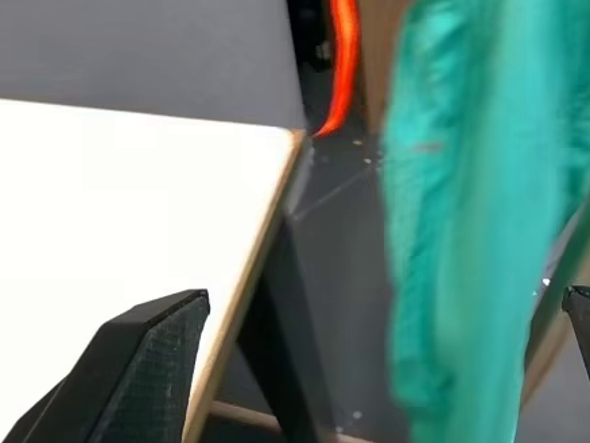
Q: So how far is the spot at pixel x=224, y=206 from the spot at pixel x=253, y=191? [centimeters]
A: 1.8 cm.
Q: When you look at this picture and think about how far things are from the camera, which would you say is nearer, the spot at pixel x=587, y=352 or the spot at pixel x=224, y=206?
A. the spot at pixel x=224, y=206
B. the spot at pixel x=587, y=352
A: B
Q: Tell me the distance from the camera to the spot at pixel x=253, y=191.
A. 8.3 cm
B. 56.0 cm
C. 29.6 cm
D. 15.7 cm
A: C
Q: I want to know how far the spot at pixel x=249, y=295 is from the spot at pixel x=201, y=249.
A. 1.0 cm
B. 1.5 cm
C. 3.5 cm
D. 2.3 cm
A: C
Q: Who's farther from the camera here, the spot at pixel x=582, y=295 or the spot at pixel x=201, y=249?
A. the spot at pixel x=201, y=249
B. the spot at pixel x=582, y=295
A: A
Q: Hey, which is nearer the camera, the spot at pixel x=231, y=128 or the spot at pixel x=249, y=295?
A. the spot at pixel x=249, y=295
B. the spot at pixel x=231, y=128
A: A
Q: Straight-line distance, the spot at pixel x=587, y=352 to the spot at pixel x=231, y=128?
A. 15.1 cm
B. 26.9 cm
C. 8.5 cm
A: B
